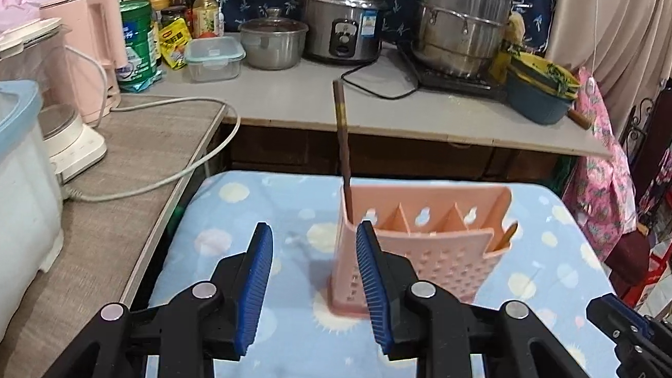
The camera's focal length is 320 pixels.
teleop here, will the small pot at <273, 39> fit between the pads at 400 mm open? Yes
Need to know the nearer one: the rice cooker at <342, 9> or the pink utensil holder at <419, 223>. pink utensil holder
